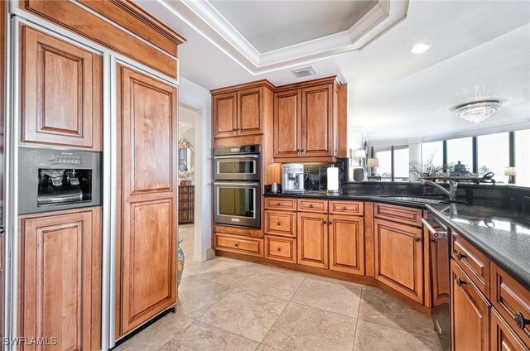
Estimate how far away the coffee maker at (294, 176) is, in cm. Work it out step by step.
Edges: (292, 163), (292, 192)
Physical size ≈ 39.0 cm
Size in the image = 192 - 163 = 29 px
Focal length ≈ 230 px
Distance from the camera = focal length × physical size / size in the image = 230 × 39.0 / 29 = 309.3 cm
